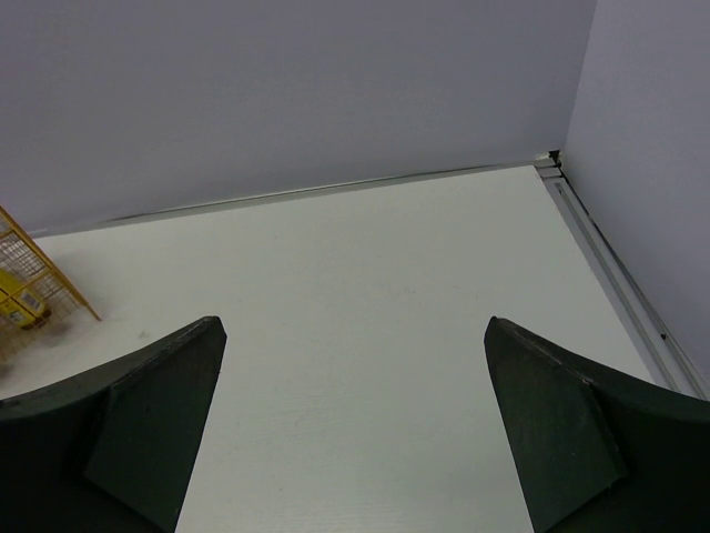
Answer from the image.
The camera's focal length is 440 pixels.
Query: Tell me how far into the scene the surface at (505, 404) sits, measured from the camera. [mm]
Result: 128
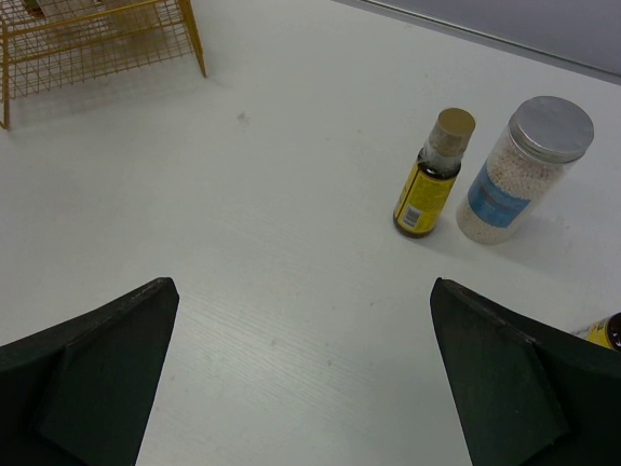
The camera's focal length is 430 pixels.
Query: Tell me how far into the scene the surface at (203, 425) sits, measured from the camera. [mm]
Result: 352
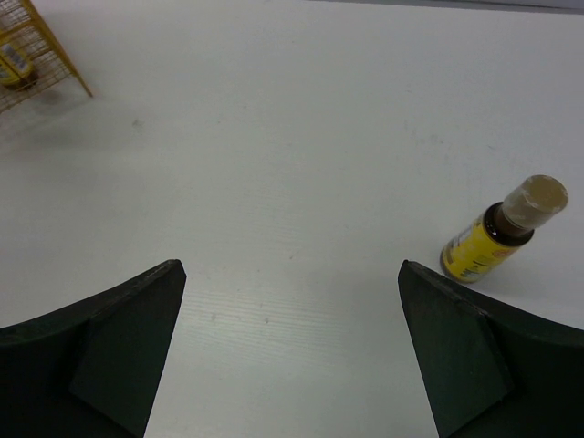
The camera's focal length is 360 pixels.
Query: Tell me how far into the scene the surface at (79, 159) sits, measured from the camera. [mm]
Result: 444
